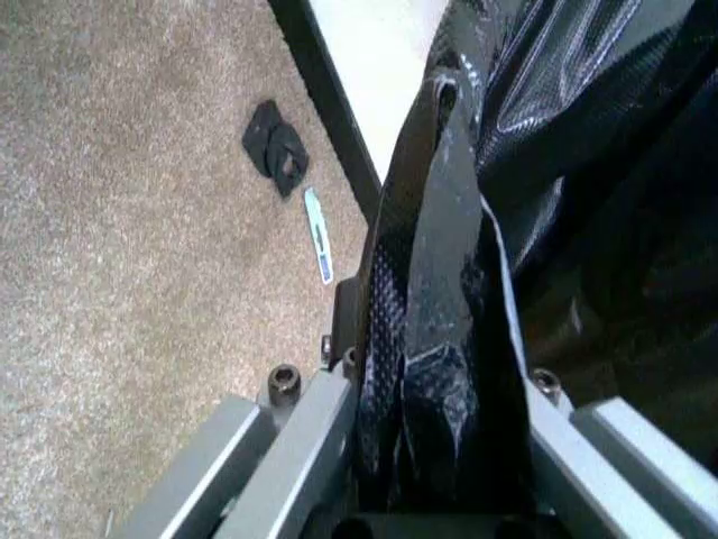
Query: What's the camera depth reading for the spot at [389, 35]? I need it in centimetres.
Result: Estimated at 36.7 cm.
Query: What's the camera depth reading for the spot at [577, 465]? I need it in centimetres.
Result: Estimated at 6.4 cm.
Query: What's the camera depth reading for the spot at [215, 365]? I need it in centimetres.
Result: Estimated at 38.4 cm.
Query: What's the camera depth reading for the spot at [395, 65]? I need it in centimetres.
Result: Estimated at 38.6 cm.
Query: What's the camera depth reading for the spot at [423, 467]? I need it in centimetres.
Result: Estimated at 8.0 cm.
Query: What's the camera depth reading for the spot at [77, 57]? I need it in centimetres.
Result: Estimated at 27.2 cm.
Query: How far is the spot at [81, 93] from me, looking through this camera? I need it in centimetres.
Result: 27.6 cm, roughly.
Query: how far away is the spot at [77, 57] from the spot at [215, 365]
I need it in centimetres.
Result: About 23.4 cm, straight-line.
